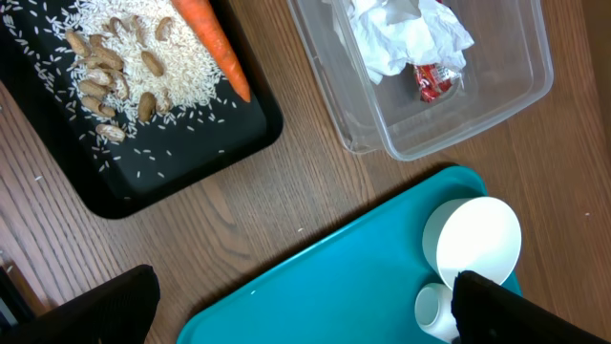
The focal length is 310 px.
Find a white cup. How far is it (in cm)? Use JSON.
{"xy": [472, 235], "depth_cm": 39.1}
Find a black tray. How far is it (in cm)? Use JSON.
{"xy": [208, 148], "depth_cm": 31.7}
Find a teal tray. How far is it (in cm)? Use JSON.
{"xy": [334, 297], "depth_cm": 37.4}
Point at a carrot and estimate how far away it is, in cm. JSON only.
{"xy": [208, 25], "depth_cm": 27.6}
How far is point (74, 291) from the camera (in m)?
0.302
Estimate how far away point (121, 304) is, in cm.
7.7
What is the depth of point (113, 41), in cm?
27.9
